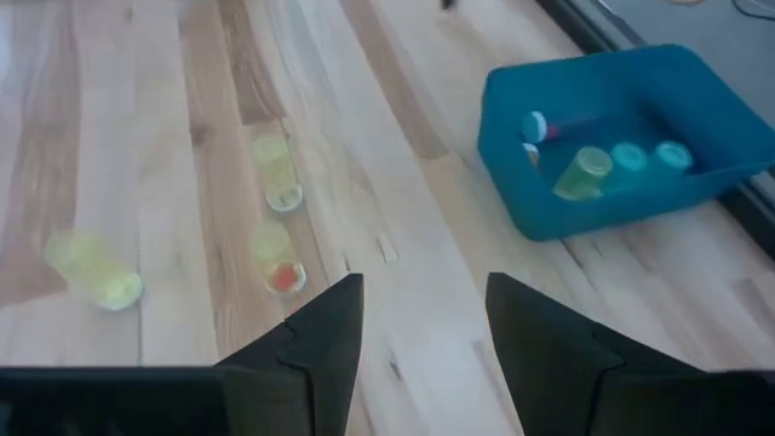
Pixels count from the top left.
Q: If the gripper moves 8 in in the direction it points, is it still short of the standing bottles @ (281, 267), or not?
A: no
Q: For the next grasp on the standing bottles @ (281, 267), shift left or shift right?
A: left
